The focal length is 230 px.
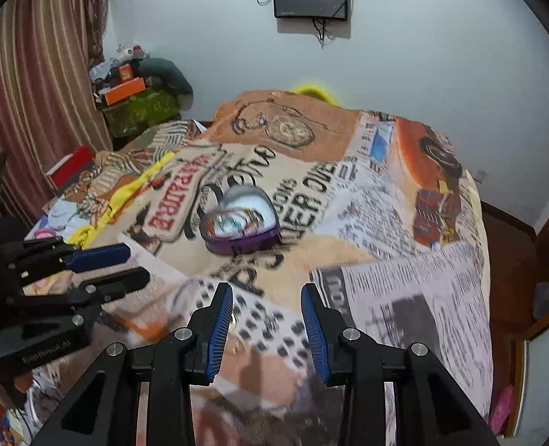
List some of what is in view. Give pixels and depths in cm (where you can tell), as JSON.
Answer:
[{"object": "screen", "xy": [310, 0]}, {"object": "red box", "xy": [71, 165], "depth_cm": 82.5}, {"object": "striped curtain", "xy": [34, 97]}]

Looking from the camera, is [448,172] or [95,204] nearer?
[448,172]

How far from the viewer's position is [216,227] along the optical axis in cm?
29.4

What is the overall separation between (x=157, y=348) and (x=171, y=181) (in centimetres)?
36.6

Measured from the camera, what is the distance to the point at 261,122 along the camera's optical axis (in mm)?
585

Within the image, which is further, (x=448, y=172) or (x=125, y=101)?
(x=125, y=101)

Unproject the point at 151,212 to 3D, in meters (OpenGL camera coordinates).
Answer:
(-0.194, 0.019, -0.332)

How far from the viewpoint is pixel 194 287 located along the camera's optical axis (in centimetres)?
22.6

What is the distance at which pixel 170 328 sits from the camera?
0.607ft

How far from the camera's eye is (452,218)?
396 mm

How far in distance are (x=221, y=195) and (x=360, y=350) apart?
0.322 meters

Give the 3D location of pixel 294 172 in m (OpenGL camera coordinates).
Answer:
(0.035, 0.089, -0.400)

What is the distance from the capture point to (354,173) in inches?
16.27

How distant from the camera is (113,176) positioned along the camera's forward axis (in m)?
0.739

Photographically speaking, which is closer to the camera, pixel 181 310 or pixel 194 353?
pixel 194 353

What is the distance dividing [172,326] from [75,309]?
11.1 centimetres

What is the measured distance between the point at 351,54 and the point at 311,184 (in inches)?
44.80

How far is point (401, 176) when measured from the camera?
1.643 ft
